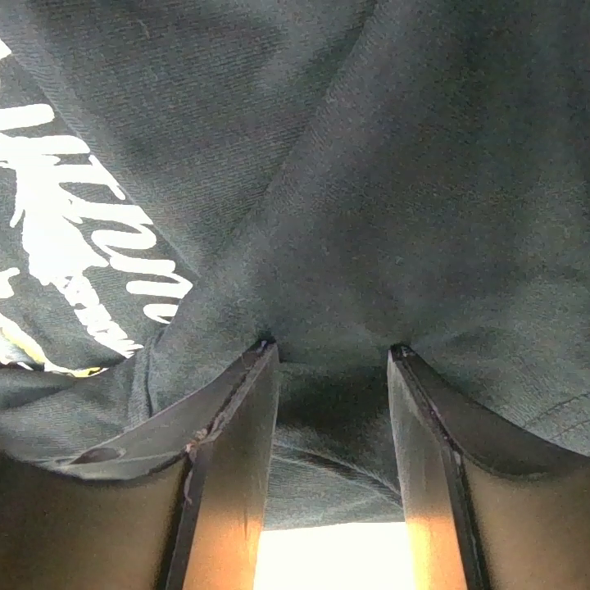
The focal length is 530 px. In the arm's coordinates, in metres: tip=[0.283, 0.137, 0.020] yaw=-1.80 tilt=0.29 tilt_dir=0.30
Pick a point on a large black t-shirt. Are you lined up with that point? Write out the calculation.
Large black t-shirt: pixel (526, 185)
Where the gripper would land: (330, 354)
Gap right in the picture ≈ 0.043 m
Gap up in the picture ≈ 0.055 m
Picture right, in the arm's axes = (cos(yaw), sin(yaw)) = (cos(-1.80), sin(-1.80)) = (-0.227, -0.974)
Picture up, in the arm's axes = (-sin(yaw), cos(yaw)) = (0.974, -0.227)
Move = gap right * picture right + gap up * picture up = 0.043 * (-0.227, -0.974) + 0.055 * (0.974, -0.227) = (0.044, -0.054) m
Target = tip + move = (0.283, 0.137) + (0.044, -0.054) = (0.327, 0.083) m
Length of the move = sqrt(0.044^2 + (-0.054)^2) = 0.070 m
Lined up (within 0.02 m)? 0.070 >= 0.02, so no
